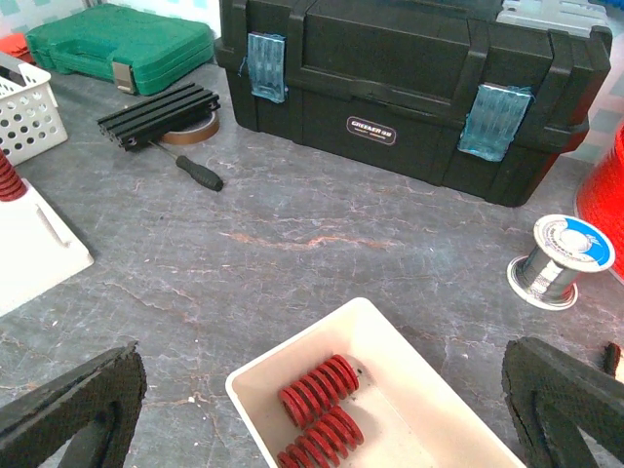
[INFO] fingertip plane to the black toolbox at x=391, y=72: 34.2 centimetres
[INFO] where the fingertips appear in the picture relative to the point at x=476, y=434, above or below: Above
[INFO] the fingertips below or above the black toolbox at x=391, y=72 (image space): Below
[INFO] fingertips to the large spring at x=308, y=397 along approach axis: 10.4 centimetres
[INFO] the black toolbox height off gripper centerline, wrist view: Up by 4.5 centimetres
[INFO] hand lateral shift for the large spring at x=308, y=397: Left by 0.3 centimetres
